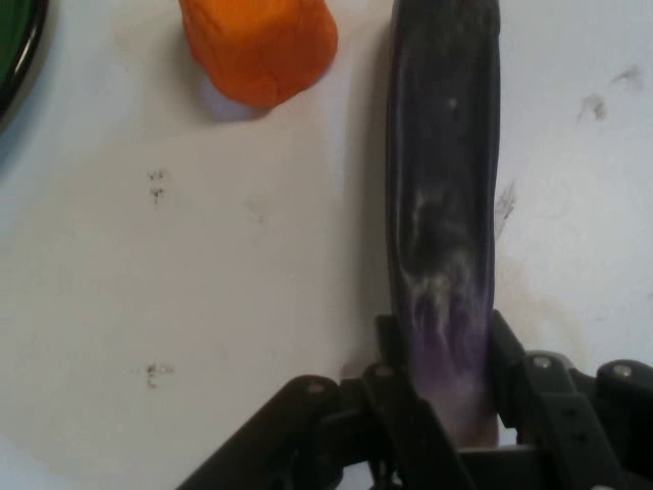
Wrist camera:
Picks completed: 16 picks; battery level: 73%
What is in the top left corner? Something green with a black rim
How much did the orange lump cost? Can't tell from the photo
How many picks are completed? 16 picks are completed.
Estimate the real-world distance between the green plate located at column 14, row 51 and the dark purple eggplant located at column 444, row 194. Use cm. Reply in plain English. In the real scene, the green plate located at column 14, row 51 and the dark purple eggplant located at column 444, row 194 are separated by 17.3 cm, point to point.
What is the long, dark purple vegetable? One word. Eggplant
